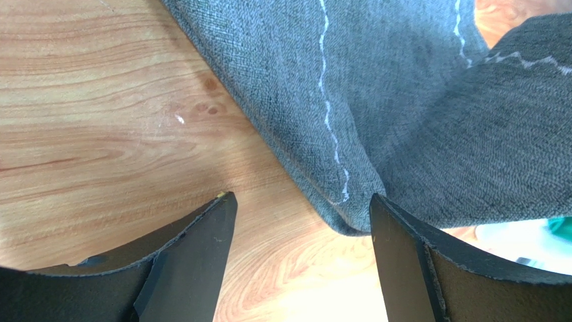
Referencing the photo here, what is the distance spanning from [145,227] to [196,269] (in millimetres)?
42

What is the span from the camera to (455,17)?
10.35 inches

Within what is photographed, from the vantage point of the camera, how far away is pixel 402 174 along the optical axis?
7.12 inches

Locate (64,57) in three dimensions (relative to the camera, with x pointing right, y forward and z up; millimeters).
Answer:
(-73, 109, 34)

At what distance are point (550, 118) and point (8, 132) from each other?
200mm

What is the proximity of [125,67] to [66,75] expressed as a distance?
1.8cm

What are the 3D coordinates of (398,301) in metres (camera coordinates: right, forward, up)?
(0.037, 0.103, -0.046)

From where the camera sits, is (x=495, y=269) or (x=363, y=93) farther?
(x=363, y=93)

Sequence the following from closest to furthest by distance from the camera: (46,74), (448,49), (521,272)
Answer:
1. (521,272)
2. (46,74)
3. (448,49)

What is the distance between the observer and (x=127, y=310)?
6.3cm

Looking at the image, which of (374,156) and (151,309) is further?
(374,156)

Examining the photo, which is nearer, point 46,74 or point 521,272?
point 521,272

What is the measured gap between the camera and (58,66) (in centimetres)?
10.8

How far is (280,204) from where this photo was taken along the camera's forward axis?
0.575 feet

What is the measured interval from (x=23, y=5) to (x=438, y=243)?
0.463ft

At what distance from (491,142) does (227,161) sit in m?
0.124

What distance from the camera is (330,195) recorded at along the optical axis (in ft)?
0.512

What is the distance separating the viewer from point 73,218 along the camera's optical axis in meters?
0.117

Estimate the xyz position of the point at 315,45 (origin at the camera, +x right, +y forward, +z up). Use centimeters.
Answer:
(1.6, 16.7, 6.0)

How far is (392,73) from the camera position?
0.722ft

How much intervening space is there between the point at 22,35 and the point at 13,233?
6.2cm

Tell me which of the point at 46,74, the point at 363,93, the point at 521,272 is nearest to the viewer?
the point at 521,272

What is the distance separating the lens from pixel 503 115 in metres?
0.147
